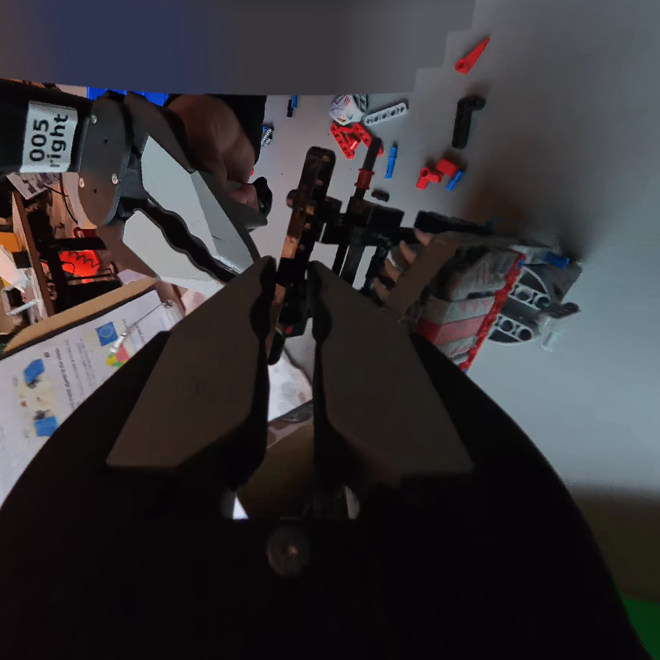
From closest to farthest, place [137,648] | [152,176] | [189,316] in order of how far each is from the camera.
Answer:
[137,648] < [189,316] < [152,176]

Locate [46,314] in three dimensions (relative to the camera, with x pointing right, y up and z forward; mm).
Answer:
(-1362, 81, 1595)

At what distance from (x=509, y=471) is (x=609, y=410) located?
0.706ft

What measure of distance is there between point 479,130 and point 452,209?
0.053 m

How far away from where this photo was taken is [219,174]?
0.202 metres

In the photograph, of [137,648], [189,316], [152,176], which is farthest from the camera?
[152,176]

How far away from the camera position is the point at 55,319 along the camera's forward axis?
467 mm

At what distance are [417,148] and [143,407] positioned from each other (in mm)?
277

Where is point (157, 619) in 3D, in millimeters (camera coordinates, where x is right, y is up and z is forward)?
(-21, -34, 45)

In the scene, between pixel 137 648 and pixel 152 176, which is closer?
pixel 137 648

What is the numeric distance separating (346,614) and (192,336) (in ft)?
0.214

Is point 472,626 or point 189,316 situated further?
point 189,316

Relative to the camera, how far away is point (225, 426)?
71 millimetres

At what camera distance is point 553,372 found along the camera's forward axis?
0.253 meters

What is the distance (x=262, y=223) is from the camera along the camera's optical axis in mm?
202

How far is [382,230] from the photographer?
0.503ft

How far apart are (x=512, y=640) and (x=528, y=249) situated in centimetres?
17.5

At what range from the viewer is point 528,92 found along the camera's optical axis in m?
0.223

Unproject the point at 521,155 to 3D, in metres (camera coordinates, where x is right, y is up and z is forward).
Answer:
(0.119, 0.112, 0.234)

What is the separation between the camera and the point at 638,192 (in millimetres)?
204

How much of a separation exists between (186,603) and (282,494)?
38.2cm

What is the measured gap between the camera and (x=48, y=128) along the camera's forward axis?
0.174 metres

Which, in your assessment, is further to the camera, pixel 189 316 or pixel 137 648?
pixel 189 316
